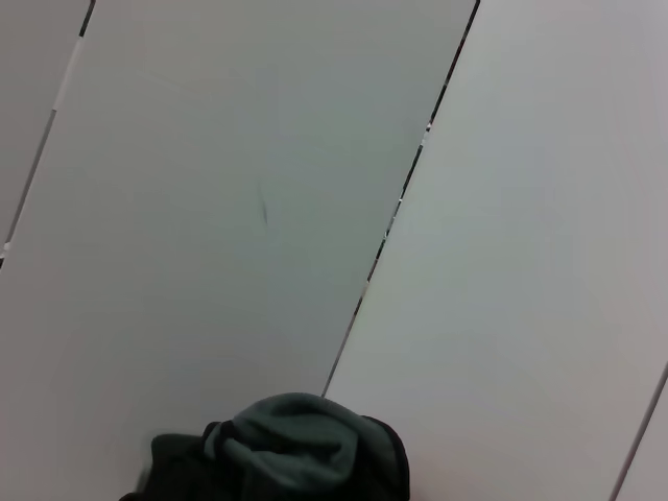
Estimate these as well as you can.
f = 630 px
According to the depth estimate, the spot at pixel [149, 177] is 65.6 centimetres from the camera.
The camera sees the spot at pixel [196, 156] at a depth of 67.1 centimetres.
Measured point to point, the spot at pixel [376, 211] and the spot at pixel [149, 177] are 27.0 centimetres apart.
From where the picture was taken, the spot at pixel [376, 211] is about 77.6 centimetres away.
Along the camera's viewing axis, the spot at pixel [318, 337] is 77.9 centimetres out.
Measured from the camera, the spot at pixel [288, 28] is 68.3 centimetres away.
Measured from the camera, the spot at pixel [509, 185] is 65.4 centimetres away.
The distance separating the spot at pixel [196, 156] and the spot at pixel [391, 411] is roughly 34.9 centimetres.
